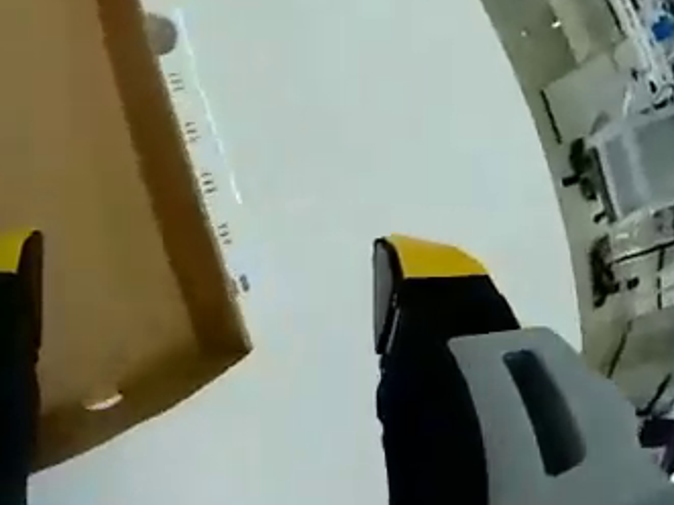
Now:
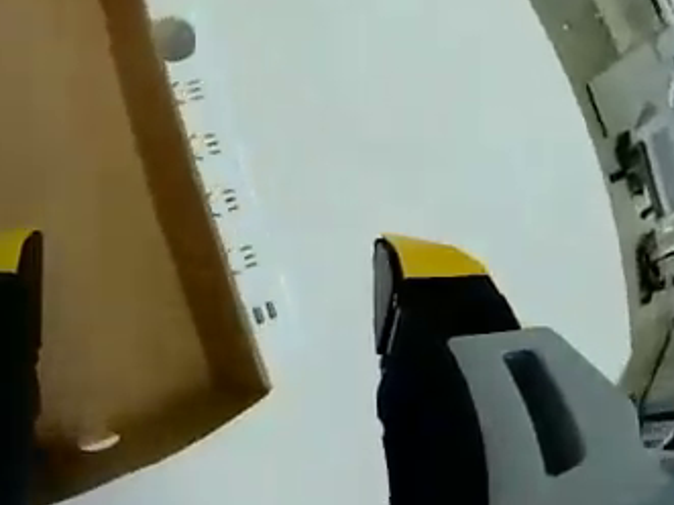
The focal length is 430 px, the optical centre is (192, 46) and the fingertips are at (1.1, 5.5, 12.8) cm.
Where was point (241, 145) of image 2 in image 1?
[220, 132]
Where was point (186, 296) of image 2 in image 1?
[173, 266]
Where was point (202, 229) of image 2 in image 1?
[189, 208]
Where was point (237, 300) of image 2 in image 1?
[221, 269]
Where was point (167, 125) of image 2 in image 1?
[159, 114]
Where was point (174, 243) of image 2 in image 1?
[161, 219]
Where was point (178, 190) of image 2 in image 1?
[167, 173]
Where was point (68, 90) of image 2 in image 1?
[68, 80]
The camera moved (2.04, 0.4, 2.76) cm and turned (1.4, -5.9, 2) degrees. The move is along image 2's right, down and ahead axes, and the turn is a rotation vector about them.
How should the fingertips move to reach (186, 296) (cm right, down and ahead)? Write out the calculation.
In image 1: (173, 266)
Lens distortion: noticeable, but triangulation still works here
Corrected for the turn = (173, 266) rotated by (-1.4, 5.9, -2) degrees = (225, 280)
Shift in x = 225 − 186 = 39 px
Pixels from centre = 225 − 192 = 33 px
Depth = (focal length × move right − pixels from centre × move ahead) / shift = (430 × 2.04 − 33 × 2.76) / 39 = (877.2 − 91.08) / 39 = 786.12 / 39 = 20.2 cm
Right of the camera ≈ -0.3 cm
Down from the camera ≈ 13.4 cm
Offset = (right, down, depth) − fingertips = (-0.3, 13.4, 20.2) − (1.1, 5.5, 12.8) = (-1.4, 7.9, 7.4) cm
Between the fingers? no
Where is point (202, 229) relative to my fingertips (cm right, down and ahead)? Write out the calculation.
In image 1: (189, 208)
Lens distortion: small
Corrected for the turn = (189, 208) rotated by (-1.4, 5.9, -2) degrees = (240, 220)
Shift in x = 240 − 202 = 38 px
Pixels from centre = 240 − 192 = 48 px
Depth = (focal length × move right − pixels from centre × move ahead) / shift = (430 × 2.04 − 48 × 2.76) / 38 = (877.2 − 132.48) / 38 = 744.72 / 38 = 19.6 cm
Right of the camera ≈ 0.5 cm
Down from the camera ≈ 8.9 cm
Offset = (right, down, depth) − fingertips = (0.5, 8.9, 19.6) − (1.1, 5.5, 12.8) = (-0.6, 3.4, 6.8) cm
Between the fingers? no
